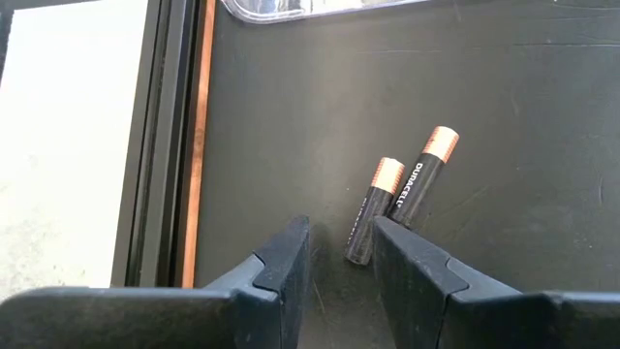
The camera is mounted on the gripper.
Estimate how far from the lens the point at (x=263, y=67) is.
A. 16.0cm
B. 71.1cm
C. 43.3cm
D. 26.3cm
A
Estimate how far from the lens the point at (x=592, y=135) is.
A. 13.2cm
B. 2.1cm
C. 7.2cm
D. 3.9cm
A
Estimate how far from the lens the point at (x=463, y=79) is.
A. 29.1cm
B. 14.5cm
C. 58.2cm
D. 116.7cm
B
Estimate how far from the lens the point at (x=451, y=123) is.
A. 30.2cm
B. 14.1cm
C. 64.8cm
B
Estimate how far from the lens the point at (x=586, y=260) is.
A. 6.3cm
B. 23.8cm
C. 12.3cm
C
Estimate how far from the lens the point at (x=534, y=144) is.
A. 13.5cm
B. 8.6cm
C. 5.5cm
A
